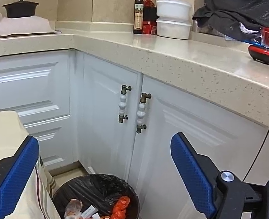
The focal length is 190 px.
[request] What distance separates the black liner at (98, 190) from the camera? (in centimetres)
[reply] Maybe 64.5 cm.
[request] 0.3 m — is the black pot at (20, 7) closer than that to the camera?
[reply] no
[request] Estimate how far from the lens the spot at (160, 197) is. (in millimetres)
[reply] The depth is 556 mm.
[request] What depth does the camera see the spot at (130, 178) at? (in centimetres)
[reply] About 66.3 cm.
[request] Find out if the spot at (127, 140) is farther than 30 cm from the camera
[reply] yes
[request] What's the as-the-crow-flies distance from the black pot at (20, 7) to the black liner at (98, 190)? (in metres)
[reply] About 0.891 m.
